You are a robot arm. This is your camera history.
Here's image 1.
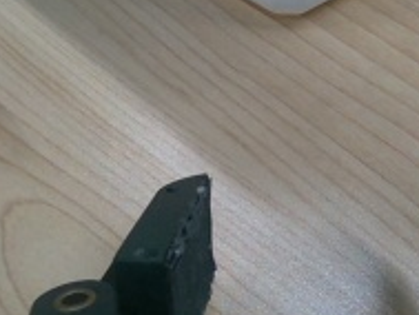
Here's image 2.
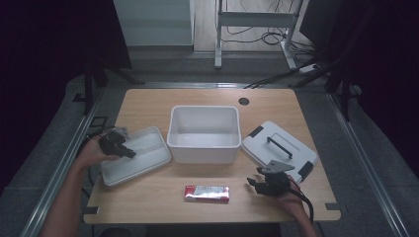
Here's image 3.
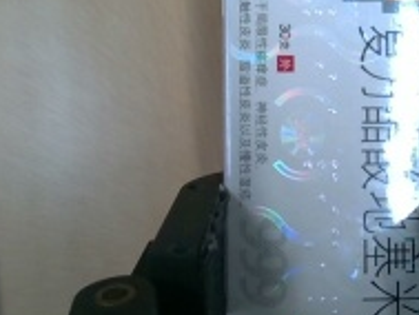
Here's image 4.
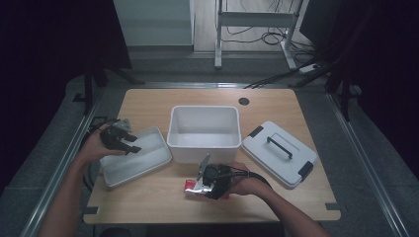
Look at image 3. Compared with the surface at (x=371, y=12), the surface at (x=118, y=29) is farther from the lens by 5.1 centimeters.
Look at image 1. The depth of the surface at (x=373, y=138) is 13.8 centimeters.
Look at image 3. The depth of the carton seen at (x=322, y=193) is 8.6 centimeters.
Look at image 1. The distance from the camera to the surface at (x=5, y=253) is 12.9 centimeters.
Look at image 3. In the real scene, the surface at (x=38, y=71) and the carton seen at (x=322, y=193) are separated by 9.0 centimeters, point to point.
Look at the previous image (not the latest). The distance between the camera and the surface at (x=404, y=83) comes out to 8.5 centimeters.
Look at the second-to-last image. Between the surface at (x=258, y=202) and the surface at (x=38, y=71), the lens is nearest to the surface at (x=258, y=202).
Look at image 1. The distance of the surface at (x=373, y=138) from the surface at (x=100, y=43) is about 9.5 centimeters.
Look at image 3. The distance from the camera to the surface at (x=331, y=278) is 8.4 centimeters.
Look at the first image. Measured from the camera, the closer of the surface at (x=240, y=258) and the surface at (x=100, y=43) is the surface at (x=240, y=258).
